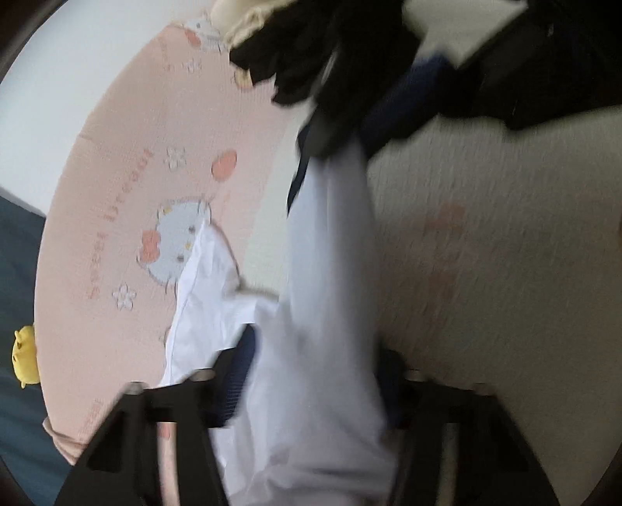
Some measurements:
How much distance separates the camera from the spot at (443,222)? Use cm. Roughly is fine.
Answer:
12
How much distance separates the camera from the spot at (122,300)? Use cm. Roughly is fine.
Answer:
41
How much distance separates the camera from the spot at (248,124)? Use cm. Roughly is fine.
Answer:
48
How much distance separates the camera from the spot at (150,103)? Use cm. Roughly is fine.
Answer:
38
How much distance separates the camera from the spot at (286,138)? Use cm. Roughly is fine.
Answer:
30
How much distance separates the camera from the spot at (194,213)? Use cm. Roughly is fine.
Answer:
47
